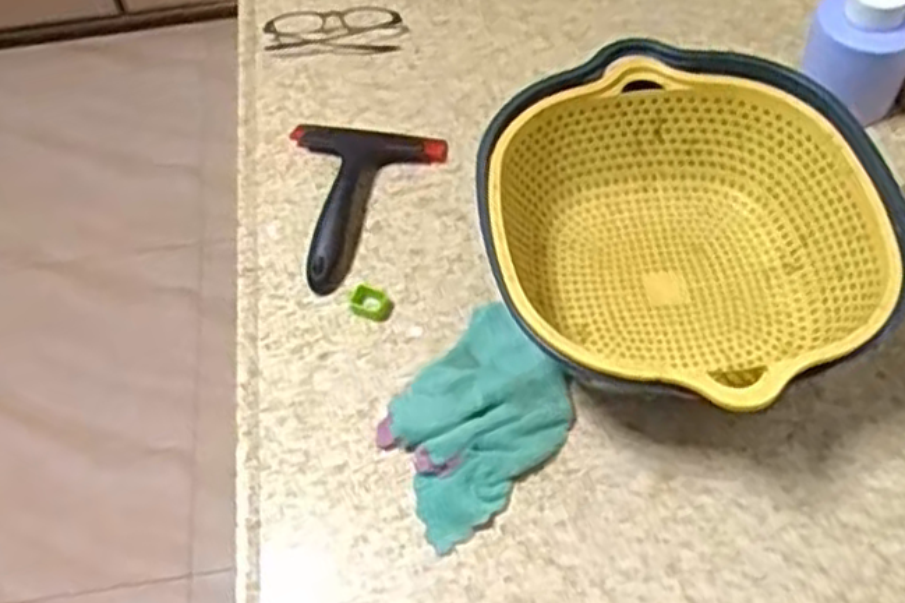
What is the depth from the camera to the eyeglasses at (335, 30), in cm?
92.4
